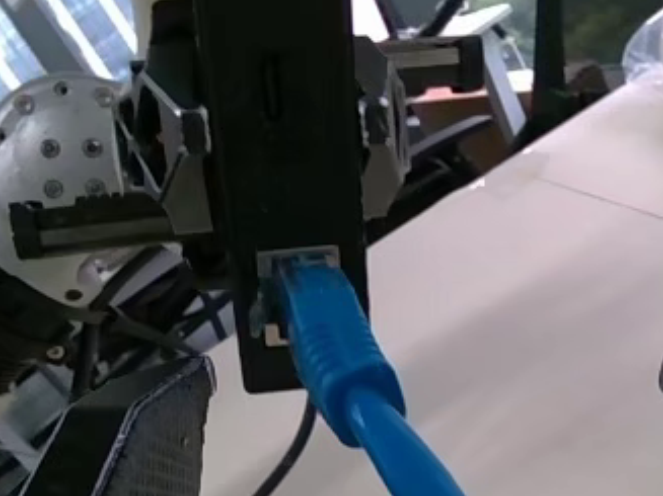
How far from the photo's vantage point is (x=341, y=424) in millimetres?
90

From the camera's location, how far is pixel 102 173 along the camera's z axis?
0.808 ft

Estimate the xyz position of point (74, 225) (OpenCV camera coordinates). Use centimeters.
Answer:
(-5.8, -0.5, 18.4)

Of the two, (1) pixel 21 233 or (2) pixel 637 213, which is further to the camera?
(2) pixel 637 213

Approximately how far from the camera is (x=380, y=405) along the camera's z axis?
8.7 centimetres

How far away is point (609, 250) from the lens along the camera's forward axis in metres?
0.439

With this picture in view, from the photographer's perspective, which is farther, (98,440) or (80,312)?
(80,312)

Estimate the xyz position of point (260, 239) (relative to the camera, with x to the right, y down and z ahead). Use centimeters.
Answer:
(-1.2, -0.1, 14.2)

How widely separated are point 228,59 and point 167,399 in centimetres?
6.5

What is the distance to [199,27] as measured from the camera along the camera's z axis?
0.133 meters

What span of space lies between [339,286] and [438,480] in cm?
5.6

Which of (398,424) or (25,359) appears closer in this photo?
(398,424)

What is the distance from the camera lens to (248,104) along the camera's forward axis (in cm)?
13.5

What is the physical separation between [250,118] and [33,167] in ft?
0.416

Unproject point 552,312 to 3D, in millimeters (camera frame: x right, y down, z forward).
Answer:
(115, 34, 412)

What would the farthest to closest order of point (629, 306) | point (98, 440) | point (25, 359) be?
point (629, 306), point (25, 359), point (98, 440)

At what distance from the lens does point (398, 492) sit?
0.252ft

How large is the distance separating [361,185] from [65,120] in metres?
0.127

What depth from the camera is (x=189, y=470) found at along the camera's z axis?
93mm

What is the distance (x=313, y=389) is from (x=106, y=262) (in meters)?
0.175

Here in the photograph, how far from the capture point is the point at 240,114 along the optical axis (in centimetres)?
13.5

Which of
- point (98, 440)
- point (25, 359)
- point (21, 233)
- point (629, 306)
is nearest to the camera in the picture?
point (98, 440)
